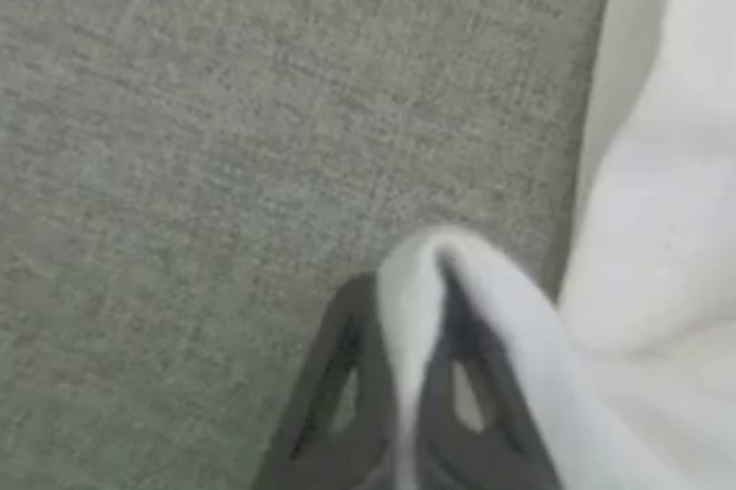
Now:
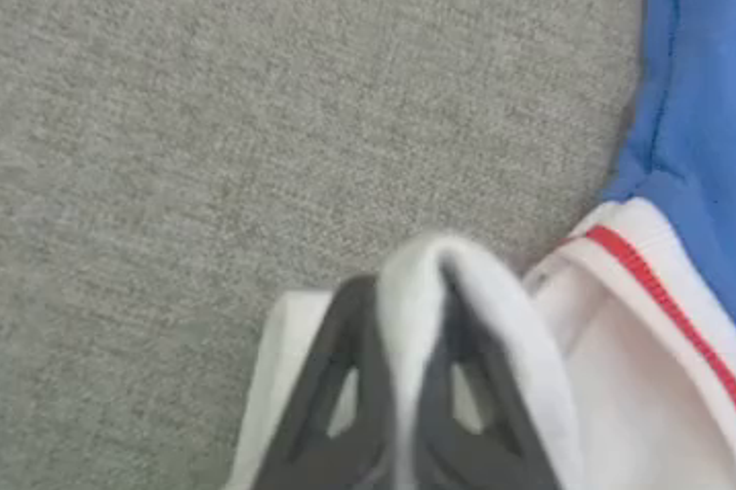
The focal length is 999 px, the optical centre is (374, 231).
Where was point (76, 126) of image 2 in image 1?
out of view
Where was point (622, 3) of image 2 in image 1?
out of view
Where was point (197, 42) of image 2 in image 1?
out of view
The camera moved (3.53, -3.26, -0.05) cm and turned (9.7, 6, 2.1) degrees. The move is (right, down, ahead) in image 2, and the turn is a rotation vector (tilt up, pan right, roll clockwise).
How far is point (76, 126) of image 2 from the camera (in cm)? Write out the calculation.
In image 1: out of view, so can't triangulate
Estimated depth ≈ 14.7 cm
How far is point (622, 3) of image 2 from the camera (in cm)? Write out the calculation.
In image 1: out of view, so can't triangulate
Estimated depth ≈ 18.7 cm
